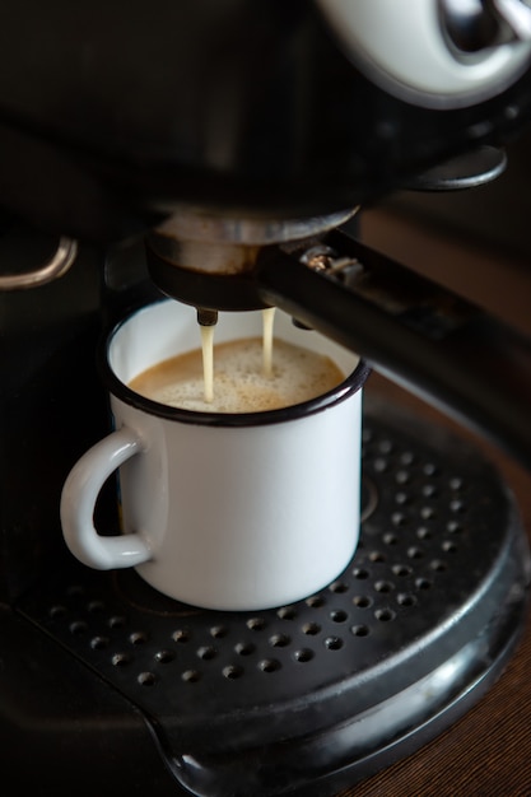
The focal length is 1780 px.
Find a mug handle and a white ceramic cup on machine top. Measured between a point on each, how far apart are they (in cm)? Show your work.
Mug handle: pixel (85, 506), depth ≈ 55.6 cm
White ceramic cup on machine top: pixel (222, 476), depth ≈ 55.7 cm
Difference across the image ≈ 4.3 cm
Depth difference = 55.7 - 55.6 = 0.1 cm
Straight-line distance = √(difference across the image² + depth difference²) = √(4.3² + 0.1²) = 4.3 cm
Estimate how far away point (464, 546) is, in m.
0.62
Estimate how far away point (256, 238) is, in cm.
48.5
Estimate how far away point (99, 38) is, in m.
0.44
